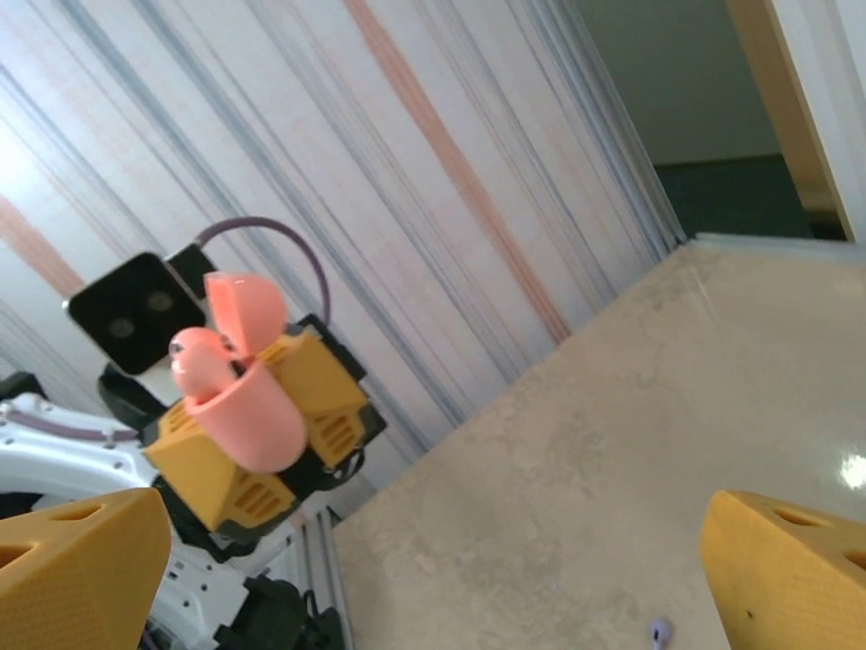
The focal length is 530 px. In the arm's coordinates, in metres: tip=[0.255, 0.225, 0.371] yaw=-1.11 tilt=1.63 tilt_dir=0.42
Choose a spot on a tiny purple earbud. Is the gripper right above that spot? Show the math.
Tiny purple earbud: pixel (658, 629)
Spot straight below the gripper: below the image
Error right in the image ≈ -0.016 m
Error up in the image ≈ 0.212 m
Image right, in the arm's axes = (cos(yaw), sin(yaw)) = (cos(-1.11), sin(-1.11)) = (0.445, -0.896)
Image up, in the arm's axes = (-sin(yaw), cos(yaw)) = (0.896, 0.445)
Move = error right * image right + error up * image up = -0.016 * (0.445, -0.896) + 0.212 * (0.896, 0.445) = (0.183, 0.109) m
Target = tip + move = (0.255, 0.225) + (0.183, 0.109) = (0.438, 0.334) m
Distance to move = sqrt(0.183^2 + 0.109^2) = 0.213 m
Lined up (within 0.02 m)? 0.213 >= 0.02, so no
